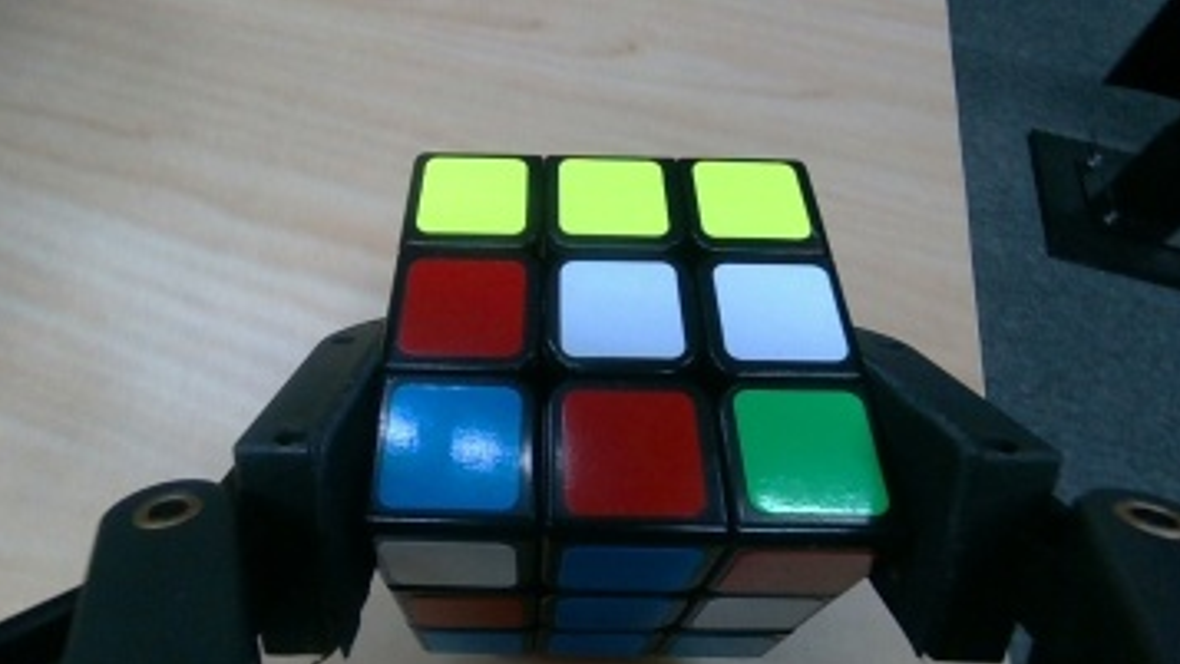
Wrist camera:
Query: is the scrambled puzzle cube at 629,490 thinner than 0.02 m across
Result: no
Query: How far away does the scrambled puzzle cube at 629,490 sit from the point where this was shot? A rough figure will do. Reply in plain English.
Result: The estimated depth of the scrambled puzzle cube at 629,490 from the camera is 0.07 m.
